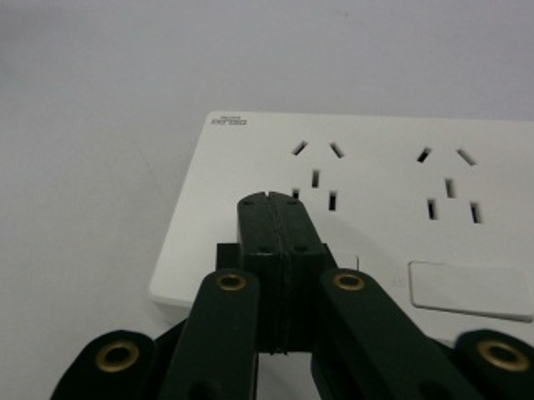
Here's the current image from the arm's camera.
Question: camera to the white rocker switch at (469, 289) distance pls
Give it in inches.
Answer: 3.9 inches

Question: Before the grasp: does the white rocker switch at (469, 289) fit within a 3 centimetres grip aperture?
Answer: yes

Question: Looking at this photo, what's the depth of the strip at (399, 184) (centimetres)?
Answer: 12.2 centimetres

